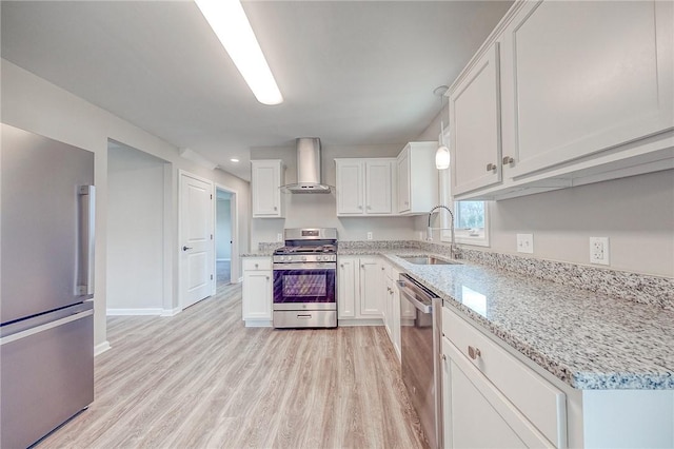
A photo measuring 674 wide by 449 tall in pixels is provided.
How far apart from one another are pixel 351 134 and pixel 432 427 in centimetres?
308

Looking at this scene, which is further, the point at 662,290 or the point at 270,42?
the point at 270,42

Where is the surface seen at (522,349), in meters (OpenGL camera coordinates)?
(0.45, -0.30, -0.65)

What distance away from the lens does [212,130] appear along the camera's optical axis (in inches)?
131

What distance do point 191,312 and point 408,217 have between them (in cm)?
346

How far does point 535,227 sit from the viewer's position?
1.50m

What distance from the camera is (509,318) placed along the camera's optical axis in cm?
82

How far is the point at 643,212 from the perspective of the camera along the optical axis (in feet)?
3.13

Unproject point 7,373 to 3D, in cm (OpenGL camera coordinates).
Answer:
(-166, -75, -136)

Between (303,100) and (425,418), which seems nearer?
(425,418)

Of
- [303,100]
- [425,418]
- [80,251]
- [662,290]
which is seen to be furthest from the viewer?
[303,100]

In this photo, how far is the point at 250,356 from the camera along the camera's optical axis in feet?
8.40

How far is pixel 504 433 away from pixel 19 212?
2.30 m

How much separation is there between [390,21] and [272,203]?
2.49m

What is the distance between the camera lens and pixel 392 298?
2555mm

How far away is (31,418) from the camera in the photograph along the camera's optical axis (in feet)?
4.81

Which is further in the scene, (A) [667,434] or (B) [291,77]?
(B) [291,77]

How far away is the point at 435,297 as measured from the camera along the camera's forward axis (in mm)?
1268

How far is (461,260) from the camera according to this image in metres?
2.19

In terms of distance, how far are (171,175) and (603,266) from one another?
4486mm

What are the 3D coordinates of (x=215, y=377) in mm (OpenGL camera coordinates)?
(-994, -1252, -2197)

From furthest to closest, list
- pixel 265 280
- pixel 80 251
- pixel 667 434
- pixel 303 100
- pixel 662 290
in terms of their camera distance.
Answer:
pixel 265 280 → pixel 303 100 → pixel 80 251 → pixel 662 290 → pixel 667 434

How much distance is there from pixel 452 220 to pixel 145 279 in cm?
410
